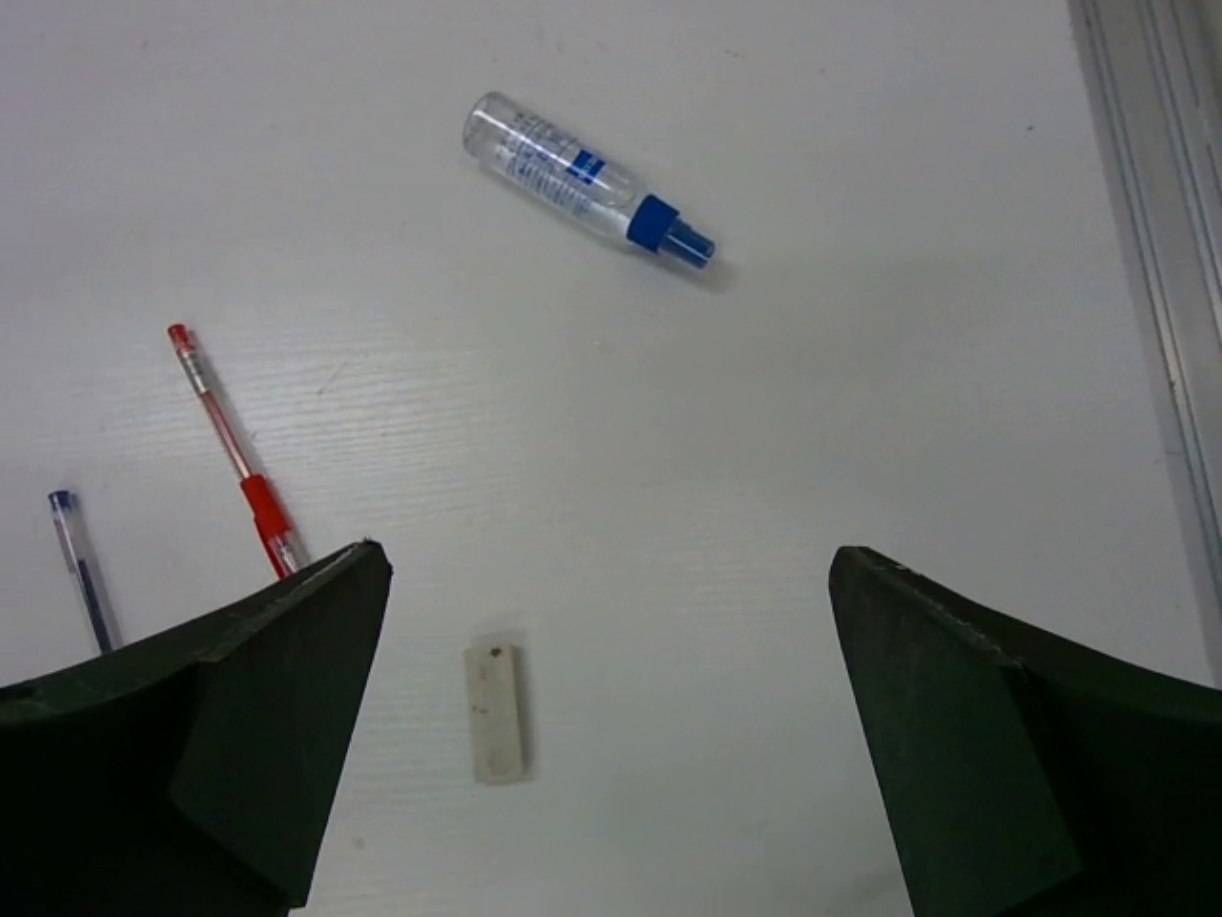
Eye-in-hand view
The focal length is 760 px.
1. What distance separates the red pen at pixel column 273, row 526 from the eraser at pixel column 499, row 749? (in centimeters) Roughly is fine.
Looks like 14 cm.
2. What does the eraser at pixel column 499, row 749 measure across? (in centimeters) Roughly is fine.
That'd be about 2 cm.
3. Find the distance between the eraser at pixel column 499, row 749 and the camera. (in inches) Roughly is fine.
About 12 in from the camera.
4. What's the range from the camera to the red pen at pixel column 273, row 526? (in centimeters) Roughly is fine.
Looks like 33 cm.
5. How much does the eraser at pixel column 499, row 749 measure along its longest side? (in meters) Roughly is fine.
Somewhere around 0.05 m.
